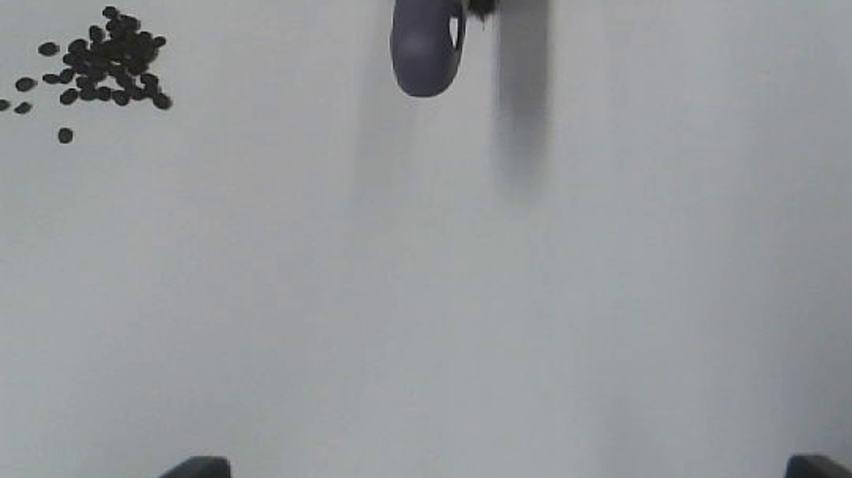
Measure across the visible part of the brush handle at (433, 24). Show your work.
Physical size ≈ 2.9 cm
Opposite edges: (394, 20), (464, 28)
Size in pixels = √((464 - 394)² + (28 - 20)²) = 70 px
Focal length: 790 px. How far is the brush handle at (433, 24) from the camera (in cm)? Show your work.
Depth = focal length × physical size / size in pixels = 790 × 2.9 / 70 = 32.7 cm
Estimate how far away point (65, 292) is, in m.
0.42
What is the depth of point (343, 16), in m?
0.47
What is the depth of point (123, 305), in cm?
41.9
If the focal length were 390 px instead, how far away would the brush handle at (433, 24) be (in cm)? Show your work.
Depth = focal length × physical size / size in pixels = 390 × 2.9 / 70 = 16.2 cm
